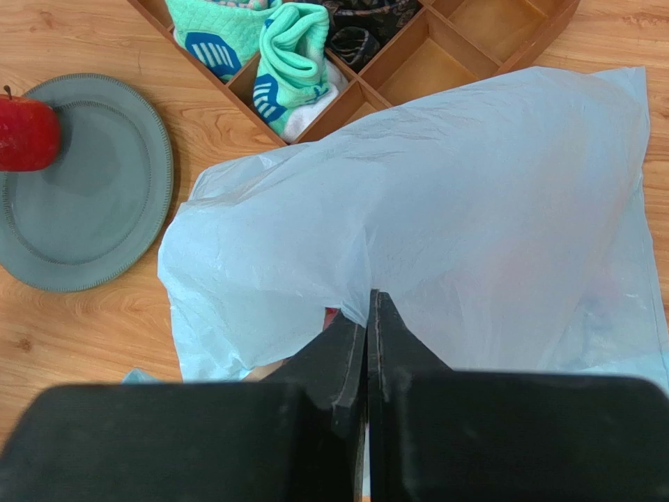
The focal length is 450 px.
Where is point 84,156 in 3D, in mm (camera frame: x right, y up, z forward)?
(-254, 97, 476)

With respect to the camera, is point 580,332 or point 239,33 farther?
point 239,33

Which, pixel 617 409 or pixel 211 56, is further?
pixel 211 56

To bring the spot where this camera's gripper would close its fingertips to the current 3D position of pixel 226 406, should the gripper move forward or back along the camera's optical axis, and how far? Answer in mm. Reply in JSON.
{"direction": "back", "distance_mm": 115}

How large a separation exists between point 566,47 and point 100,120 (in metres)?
0.458

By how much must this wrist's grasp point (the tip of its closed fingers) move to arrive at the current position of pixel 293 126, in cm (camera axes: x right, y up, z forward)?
(-4.6, 12.7, 25.2)

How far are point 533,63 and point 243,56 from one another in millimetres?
260

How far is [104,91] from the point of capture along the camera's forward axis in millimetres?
467

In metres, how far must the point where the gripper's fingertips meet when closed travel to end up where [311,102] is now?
0.281

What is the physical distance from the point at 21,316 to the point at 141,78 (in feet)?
0.910

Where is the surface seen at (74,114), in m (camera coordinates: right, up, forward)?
(-0.268, 0.141, 0.482)

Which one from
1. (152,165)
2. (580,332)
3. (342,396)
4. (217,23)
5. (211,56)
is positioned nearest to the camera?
(342,396)

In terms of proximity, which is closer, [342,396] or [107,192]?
[342,396]

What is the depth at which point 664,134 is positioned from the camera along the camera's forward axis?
1.189 feet

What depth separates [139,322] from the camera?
0.456 m

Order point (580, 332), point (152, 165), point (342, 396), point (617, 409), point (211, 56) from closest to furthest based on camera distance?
1. point (617, 409)
2. point (342, 396)
3. point (580, 332)
4. point (211, 56)
5. point (152, 165)

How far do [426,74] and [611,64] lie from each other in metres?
0.163

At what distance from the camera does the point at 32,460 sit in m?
0.033

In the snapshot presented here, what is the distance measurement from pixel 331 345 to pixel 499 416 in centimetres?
7.0

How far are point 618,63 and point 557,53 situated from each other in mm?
53

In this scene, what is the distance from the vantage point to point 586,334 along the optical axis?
1.136ft

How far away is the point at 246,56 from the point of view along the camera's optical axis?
1.315 feet

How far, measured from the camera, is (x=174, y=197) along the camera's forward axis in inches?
17.99

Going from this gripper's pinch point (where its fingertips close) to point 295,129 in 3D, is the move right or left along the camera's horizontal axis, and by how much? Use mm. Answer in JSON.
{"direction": "left", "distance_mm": 44}

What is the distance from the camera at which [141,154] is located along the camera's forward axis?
45.8 centimetres

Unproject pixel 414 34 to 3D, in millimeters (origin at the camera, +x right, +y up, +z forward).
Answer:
(71, 190, 389)

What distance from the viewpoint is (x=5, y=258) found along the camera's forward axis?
0.476 meters
